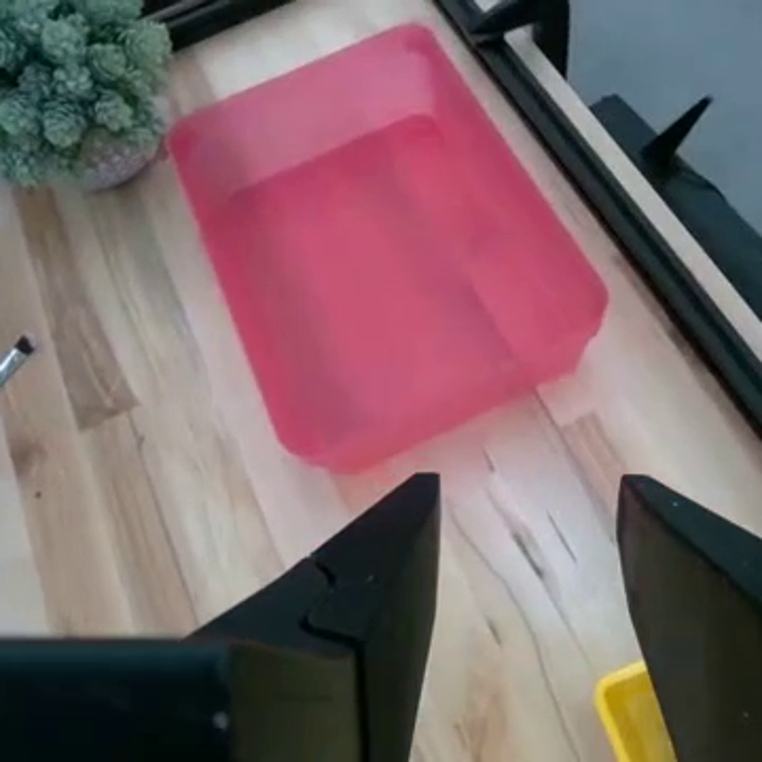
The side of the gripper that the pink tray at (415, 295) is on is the left.
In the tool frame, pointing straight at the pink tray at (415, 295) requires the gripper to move down.
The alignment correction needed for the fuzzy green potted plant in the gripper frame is 26cm to the left and 9cm up.
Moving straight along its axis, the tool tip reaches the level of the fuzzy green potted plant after 34cm.
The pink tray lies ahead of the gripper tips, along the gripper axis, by 35cm.
